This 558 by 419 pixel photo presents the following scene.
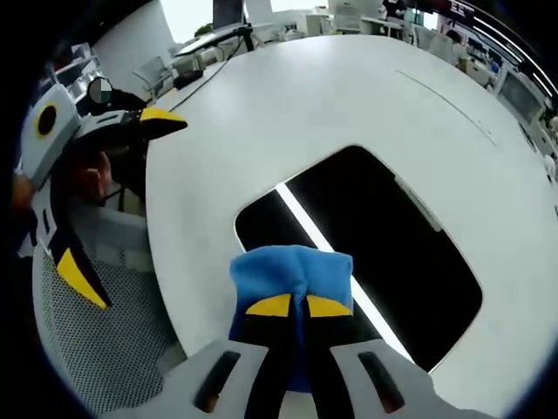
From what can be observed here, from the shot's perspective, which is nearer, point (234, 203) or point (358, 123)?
point (234, 203)

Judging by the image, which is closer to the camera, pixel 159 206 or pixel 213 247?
pixel 213 247

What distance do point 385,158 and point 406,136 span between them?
0.062 m

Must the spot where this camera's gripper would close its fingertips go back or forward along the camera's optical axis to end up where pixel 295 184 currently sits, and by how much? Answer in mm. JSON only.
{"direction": "forward", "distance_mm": 47}

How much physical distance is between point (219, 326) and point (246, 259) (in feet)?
0.232

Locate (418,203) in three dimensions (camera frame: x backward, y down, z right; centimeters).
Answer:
(-14.8, -0.9, 12.3)

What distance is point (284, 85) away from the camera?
281mm

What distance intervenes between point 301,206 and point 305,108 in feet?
0.532

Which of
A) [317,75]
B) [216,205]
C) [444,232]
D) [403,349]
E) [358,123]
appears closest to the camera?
[403,349]

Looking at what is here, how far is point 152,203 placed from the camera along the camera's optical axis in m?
0.202

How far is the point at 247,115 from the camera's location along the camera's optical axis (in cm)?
24.8

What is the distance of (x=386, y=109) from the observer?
22.1cm

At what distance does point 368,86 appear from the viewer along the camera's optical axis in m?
0.256

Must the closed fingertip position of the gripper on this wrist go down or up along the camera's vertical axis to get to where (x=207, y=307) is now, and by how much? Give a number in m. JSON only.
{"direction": "down", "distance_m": 0.030}

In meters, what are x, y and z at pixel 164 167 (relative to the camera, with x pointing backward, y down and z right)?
(-0.231, -0.071, -0.196)

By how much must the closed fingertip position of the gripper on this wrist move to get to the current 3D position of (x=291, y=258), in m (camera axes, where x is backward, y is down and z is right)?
(0.000, -0.023, -0.011)

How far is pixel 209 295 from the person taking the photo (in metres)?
0.144

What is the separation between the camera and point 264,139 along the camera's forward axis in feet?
0.711

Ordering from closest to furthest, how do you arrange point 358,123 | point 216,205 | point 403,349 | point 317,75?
point 403,349 → point 216,205 → point 358,123 → point 317,75

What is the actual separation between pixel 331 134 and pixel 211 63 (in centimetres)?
323.3

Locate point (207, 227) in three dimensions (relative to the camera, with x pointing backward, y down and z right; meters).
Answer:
(-0.174, 0.014, -0.084)

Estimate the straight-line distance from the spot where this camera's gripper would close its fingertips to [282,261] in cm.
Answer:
2.8

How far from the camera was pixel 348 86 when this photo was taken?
25.8 centimetres

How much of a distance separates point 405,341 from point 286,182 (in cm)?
18.2

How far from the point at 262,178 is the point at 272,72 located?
310mm

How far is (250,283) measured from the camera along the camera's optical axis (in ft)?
0.406

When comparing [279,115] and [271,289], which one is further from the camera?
[279,115]
